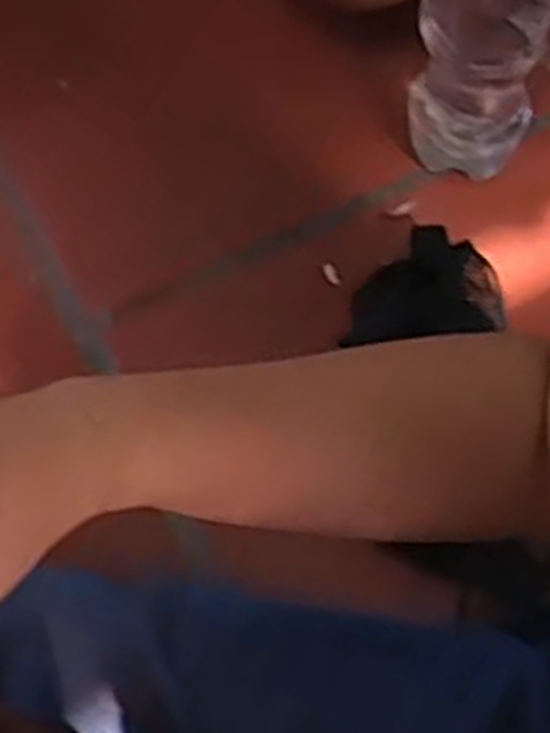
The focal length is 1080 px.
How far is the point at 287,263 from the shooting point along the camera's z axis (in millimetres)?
891

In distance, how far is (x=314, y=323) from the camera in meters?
0.88

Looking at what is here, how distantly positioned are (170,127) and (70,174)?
0.10 metres

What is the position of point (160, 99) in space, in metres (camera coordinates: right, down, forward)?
(-0.106, -0.248, 1.003)

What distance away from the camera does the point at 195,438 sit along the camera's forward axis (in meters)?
0.34

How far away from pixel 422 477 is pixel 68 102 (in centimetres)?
72.3

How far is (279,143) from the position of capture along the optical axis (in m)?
0.99

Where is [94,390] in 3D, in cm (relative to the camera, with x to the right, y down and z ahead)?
(-5.5, 0.7, 33.7)

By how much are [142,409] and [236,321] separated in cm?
53.2

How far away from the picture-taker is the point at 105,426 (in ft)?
1.06

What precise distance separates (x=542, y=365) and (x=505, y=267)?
0.51 m

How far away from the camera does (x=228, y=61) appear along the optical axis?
3.263ft

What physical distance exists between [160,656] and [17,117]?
62.4cm

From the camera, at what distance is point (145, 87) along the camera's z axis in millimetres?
1005

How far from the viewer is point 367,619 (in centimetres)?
57.1

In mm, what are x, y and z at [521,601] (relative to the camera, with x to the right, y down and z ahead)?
(163, 155, 706)

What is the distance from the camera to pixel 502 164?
3.100 feet

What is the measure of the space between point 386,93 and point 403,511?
0.64m
